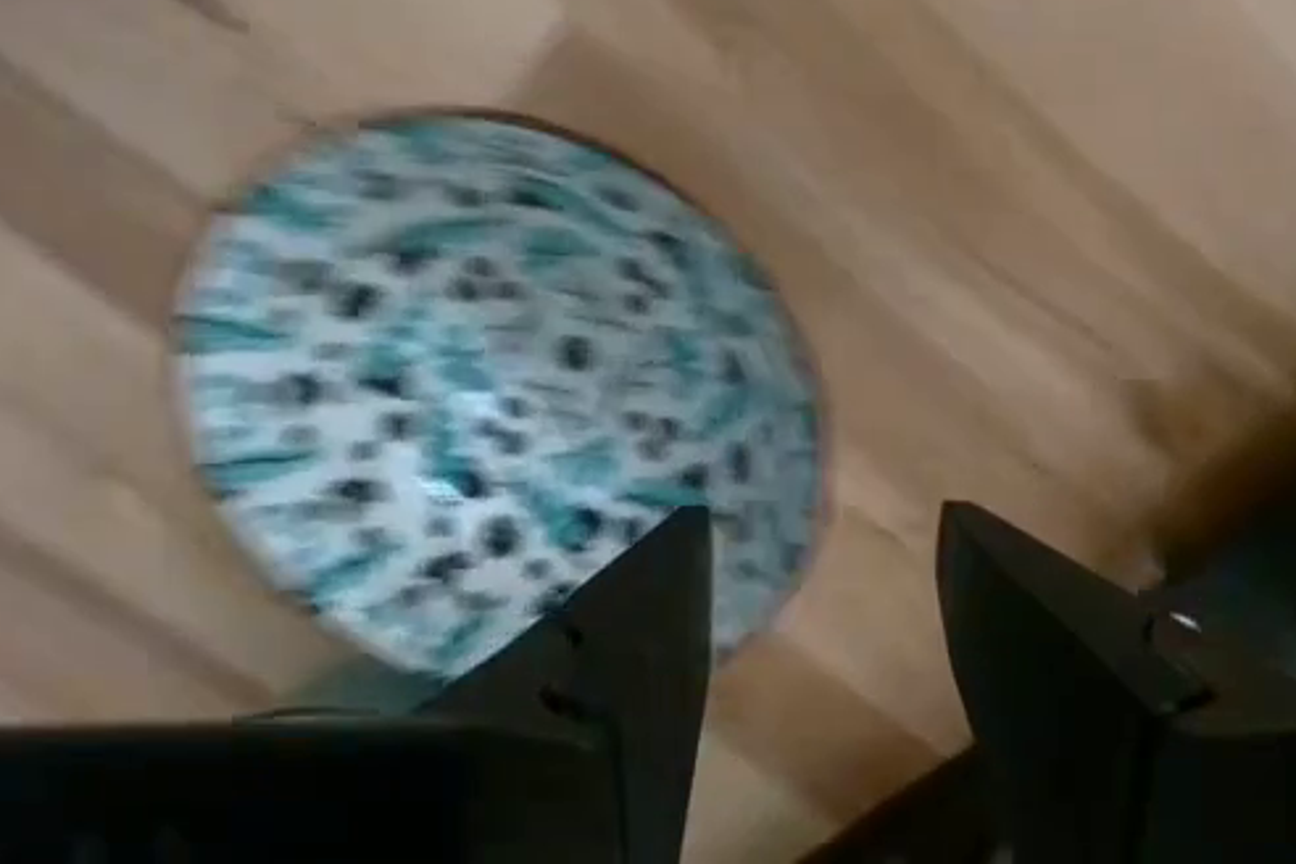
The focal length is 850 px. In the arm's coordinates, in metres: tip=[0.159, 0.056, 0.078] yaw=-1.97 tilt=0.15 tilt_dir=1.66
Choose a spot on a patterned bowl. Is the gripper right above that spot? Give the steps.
Patterned bowl: pixel (541, 322)
Where the gripper would land: (858, 297)
Offset right in the image ≈ -0.076 m
Offset up in the image ≈ -0.008 m
Image right, in the arm's axes = (cos(yaw), sin(yaw)) = (cos(-1.97), sin(-1.97)) = (-0.389, -0.921)
Image up, in the arm's axes = (-sin(yaw), cos(yaw)) = (0.921, -0.389)
Move = offset right × image right + offset up × image up = -0.076 × (-0.389, -0.921) + (-0.008) × (0.921, -0.389) = (0.022, 0.073) m
Goal = tip + move = (0.159, 0.056) + (0.022, 0.073) = (0.181, 0.129) m
Distance to move = √(0.022² + 0.073²) = 0.076 m
Lined up (within 0.02 m)? 0.076 ≥ 0.02, so no
